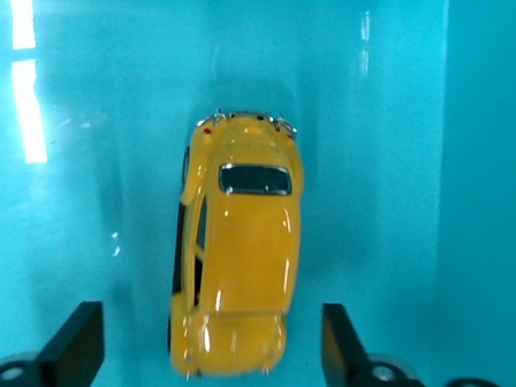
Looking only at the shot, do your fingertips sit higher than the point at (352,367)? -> yes
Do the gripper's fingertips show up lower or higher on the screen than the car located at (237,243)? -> lower
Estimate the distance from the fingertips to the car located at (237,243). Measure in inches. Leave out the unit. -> 1.4
